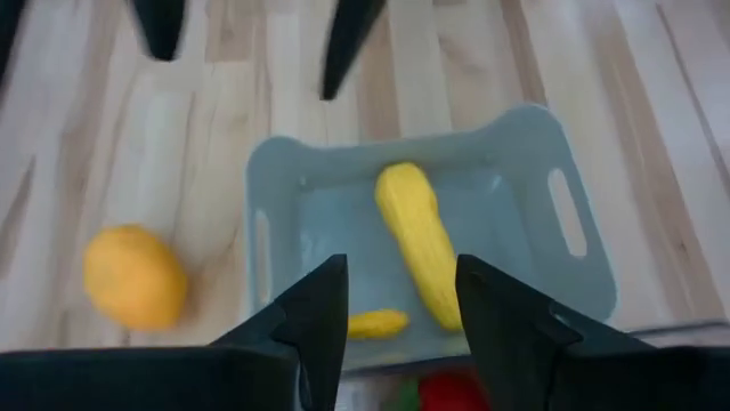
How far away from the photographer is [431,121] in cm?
31.4

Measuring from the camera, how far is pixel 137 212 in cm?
29.2

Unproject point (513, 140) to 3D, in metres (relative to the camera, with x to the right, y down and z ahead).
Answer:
(0.103, -0.049, 0.262)

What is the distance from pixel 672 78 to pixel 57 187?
21.16 inches

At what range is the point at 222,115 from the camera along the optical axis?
320 millimetres

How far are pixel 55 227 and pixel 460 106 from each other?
34.4 centimetres

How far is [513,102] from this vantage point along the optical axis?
1.050ft

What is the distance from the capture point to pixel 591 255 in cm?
21.6

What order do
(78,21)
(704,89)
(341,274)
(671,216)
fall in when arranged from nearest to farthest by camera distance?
(341,274)
(671,216)
(704,89)
(78,21)

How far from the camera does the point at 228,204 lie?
293 mm

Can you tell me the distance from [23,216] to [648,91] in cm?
53.5

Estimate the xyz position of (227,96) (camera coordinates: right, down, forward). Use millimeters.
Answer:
(-125, -100, 327)

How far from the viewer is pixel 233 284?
10.74 inches

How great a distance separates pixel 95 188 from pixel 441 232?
27.9 cm

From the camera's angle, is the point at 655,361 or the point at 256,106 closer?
the point at 655,361

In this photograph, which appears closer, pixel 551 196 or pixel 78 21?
pixel 551 196

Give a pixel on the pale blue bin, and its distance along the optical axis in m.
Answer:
(519,150), 0.266 m

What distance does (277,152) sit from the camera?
0.230m
